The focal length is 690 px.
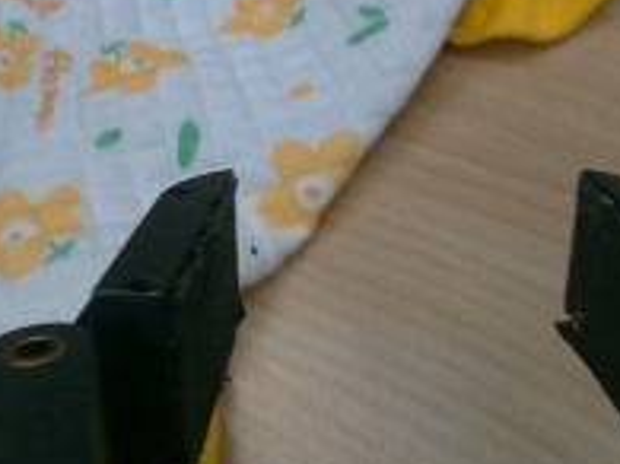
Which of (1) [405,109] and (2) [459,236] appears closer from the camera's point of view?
(2) [459,236]

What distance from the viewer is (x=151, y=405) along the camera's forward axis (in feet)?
0.247

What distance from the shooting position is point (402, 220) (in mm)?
172

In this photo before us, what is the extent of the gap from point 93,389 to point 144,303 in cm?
1.1

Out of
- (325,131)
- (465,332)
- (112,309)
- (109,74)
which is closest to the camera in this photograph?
(112,309)

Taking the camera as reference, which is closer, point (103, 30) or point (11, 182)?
point (11, 182)

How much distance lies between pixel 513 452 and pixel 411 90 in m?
0.092

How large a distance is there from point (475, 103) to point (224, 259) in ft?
0.400

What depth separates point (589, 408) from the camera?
14.0cm

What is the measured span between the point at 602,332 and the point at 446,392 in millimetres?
58

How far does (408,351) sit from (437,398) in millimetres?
12

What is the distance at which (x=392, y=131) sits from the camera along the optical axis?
0.189 metres

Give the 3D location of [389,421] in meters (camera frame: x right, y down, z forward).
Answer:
(0.016, 0.038, 0.144)

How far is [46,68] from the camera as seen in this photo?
203 mm

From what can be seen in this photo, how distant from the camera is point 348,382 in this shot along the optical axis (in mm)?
150

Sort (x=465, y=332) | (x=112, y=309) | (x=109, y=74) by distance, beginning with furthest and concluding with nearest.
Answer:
(x=109, y=74)
(x=465, y=332)
(x=112, y=309)

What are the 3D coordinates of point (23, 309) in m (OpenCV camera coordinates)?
(-0.058, 0.016, 0.146)

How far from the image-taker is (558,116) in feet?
0.607

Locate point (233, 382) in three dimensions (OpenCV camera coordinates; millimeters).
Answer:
(-16, 32, 154)

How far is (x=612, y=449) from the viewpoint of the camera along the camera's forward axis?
134 millimetres

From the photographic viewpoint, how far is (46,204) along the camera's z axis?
0.169 m

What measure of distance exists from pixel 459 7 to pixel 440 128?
0.034 metres

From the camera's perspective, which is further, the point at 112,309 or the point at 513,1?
the point at 513,1
